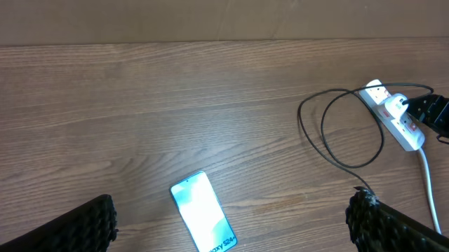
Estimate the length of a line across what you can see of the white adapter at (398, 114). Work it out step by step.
Physical size ≈ 18.8 cm
Edges: (375, 87), (422, 144)
Size in the image = √((422 − 375)² + (144 − 87)²) = 74 px
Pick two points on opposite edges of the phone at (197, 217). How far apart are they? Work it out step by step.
Physical size ≈ 7.4 cm
Edges: (185, 224), (220, 207)
Size in the image = √((220 − 185)² + (224 − 207)²) = 39 px
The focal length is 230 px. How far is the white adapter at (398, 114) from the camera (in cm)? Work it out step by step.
Depth = focal length × physical size / size in the image = 230 × 18.8 / 74 = 58.4 cm
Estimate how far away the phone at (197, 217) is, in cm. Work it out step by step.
Depth = focal length × physical size / size in the image = 230 × 7.4 / 39 = 43.6 cm
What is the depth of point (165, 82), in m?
0.50
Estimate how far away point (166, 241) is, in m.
0.42
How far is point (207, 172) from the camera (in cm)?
47.1
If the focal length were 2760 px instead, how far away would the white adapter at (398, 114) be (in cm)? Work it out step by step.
Depth = focal length × physical size / size in the image = 2760 × 18.8 / 74 = 701.2 cm
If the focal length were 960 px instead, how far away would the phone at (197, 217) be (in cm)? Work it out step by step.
Depth = focal length × physical size / size in the image = 960 × 7.4 / 39 = 182.2 cm
